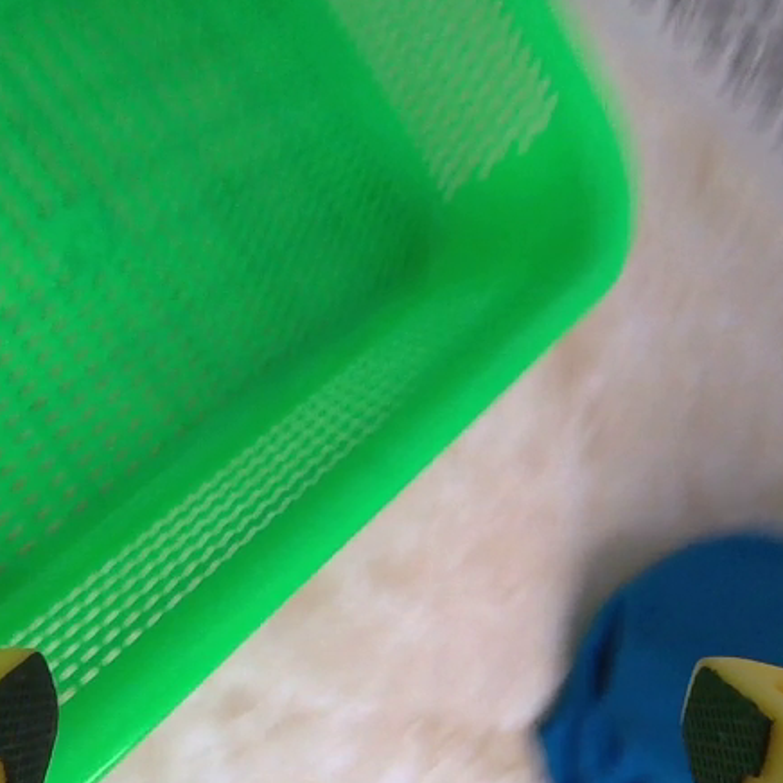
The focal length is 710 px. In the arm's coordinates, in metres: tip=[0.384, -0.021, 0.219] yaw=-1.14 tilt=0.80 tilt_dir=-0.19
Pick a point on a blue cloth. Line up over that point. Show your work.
Blue cloth: pixel (747, 597)
Spot straight below the gripper: (143, 616)
Gap right in the image ≈ 0.314 m
Gap up in the image ≈ -0.004 m
Image right, in the arm's axes = (cos(yaw), sin(yaw)) = (cos(-1.14), sin(-1.14)) = (0.418, -0.909)
Image up, in the arm's axes = (-sin(yaw), cos(yaw)) = (0.909, 0.418)
Move = gap right × image right + gap up × image up = 0.314 × (0.418, -0.909) + (-0.004) × (0.909, 0.418) = (0.128, -0.287) m
Target = tip + move = (0.384, -0.021) + (0.128, -0.287) = (0.512, -0.308) m
Length of the move = √(0.128² + (-0.287)²) = 0.314 m
Already lined up (within 0.02 m)? 0.314 ≥ 0.02, so no
